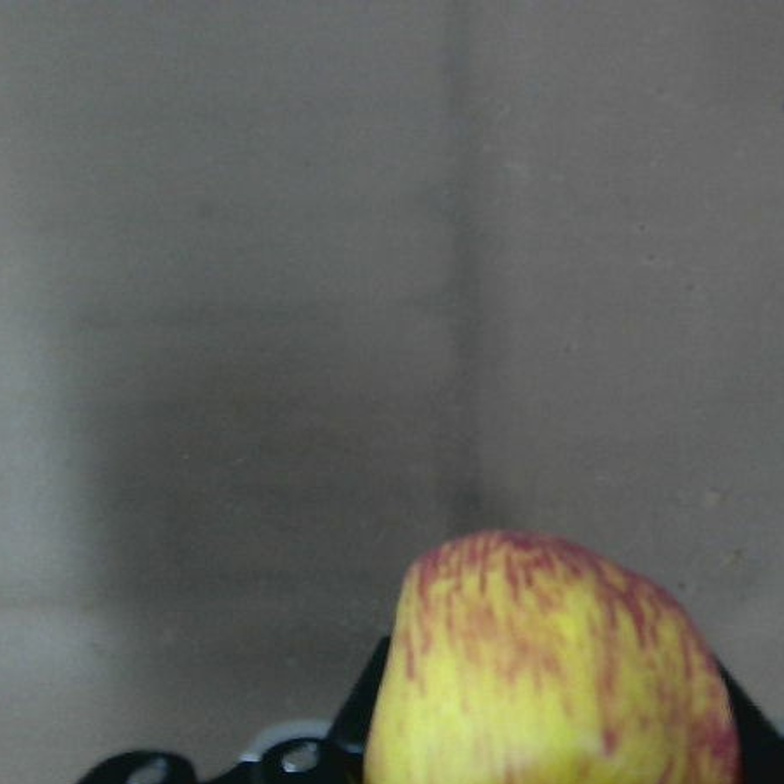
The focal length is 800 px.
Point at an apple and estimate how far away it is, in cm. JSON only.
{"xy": [553, 703], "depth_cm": 10.9}
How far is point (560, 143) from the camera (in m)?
0.145
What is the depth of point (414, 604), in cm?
12.7
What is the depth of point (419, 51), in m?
0.143
